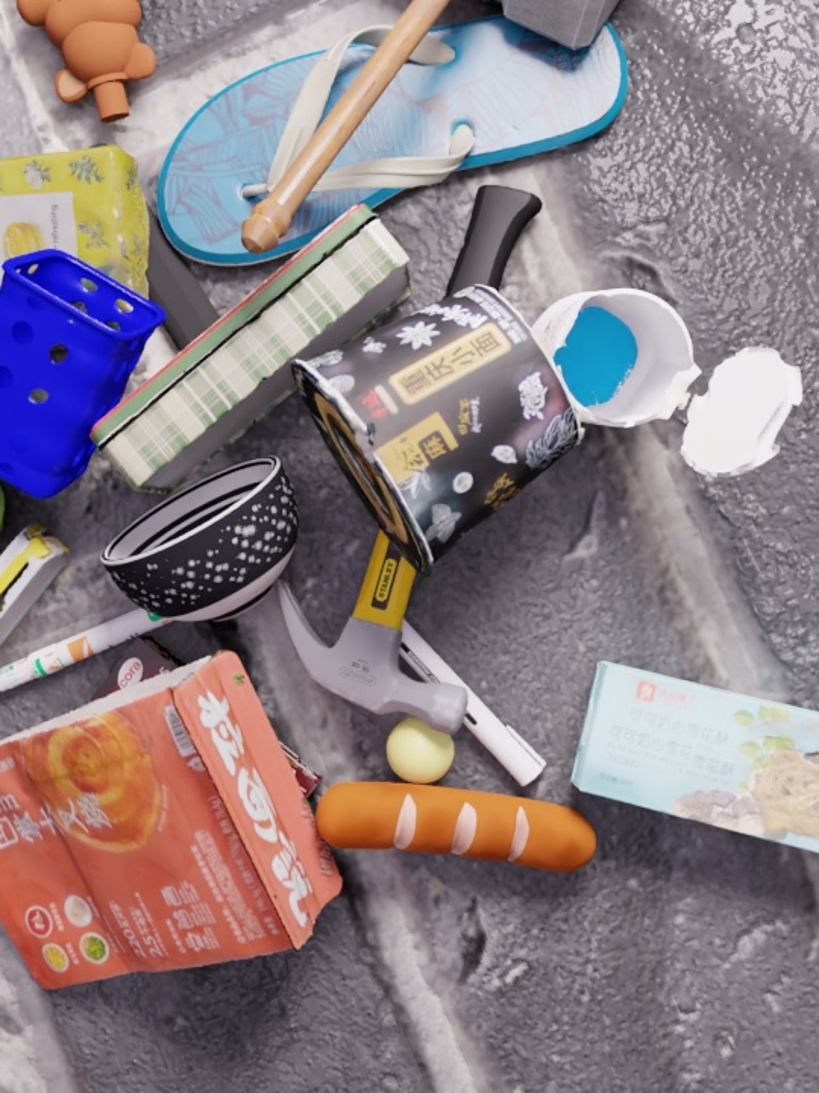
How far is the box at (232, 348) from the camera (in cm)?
81.7
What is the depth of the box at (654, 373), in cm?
76.0
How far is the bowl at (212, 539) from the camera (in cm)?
82.4
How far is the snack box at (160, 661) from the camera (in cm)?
86.0
